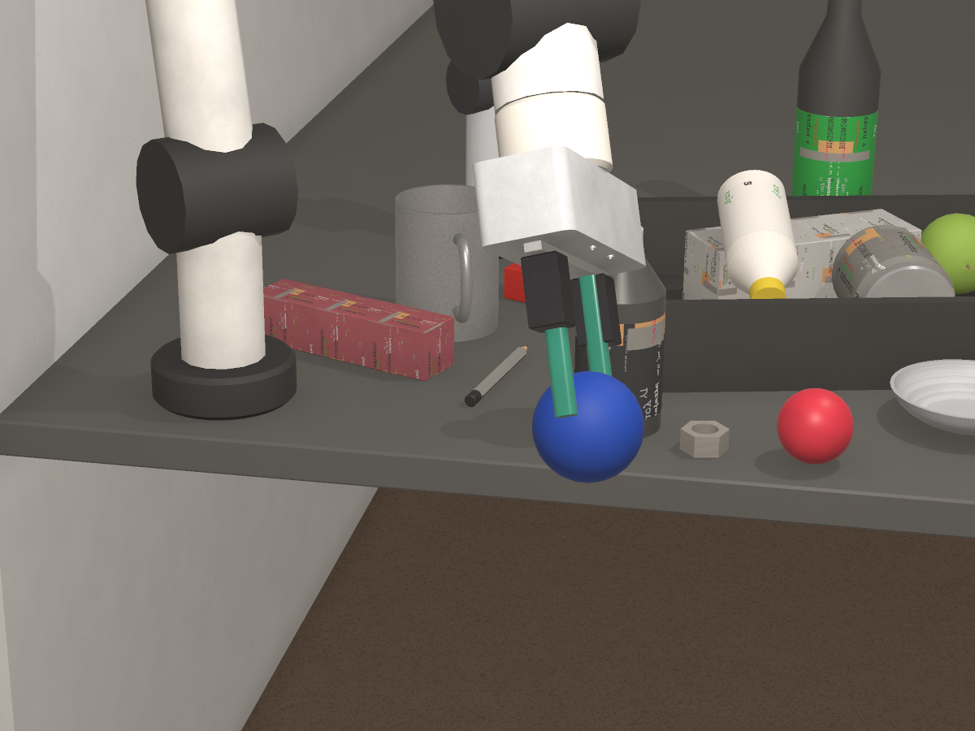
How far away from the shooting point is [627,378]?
1566mm

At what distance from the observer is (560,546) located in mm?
2827

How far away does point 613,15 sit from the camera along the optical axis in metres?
1.261

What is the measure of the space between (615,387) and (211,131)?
48.5cm

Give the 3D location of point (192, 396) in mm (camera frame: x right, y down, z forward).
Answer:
(-229, 24, 1607)

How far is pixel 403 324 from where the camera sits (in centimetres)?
169.5

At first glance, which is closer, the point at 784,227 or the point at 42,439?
the point at 42,439

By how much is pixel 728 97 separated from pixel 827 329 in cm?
98.9

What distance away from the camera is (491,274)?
1.781m

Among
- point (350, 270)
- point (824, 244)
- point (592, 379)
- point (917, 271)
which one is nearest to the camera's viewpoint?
point (592, 379)

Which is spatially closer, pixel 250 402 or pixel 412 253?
pixel 250 402

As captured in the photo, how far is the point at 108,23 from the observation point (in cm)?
179.4

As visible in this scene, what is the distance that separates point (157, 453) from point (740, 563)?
1343 mm

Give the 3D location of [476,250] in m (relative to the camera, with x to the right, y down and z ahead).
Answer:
(-0.009, -0.098, 1.759)

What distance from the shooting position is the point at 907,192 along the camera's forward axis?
221.4cm

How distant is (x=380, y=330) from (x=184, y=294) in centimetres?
17.6

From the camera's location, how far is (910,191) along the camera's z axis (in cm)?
222.0
